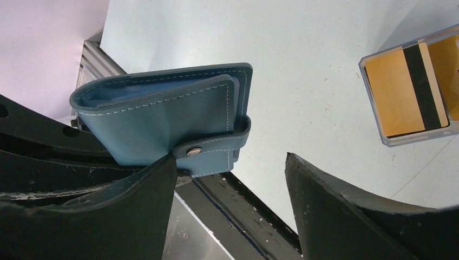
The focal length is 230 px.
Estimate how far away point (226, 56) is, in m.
0.393
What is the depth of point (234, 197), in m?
0.427
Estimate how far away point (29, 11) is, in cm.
50.9
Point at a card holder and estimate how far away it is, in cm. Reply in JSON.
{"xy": [158, 113], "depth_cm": 10.6}
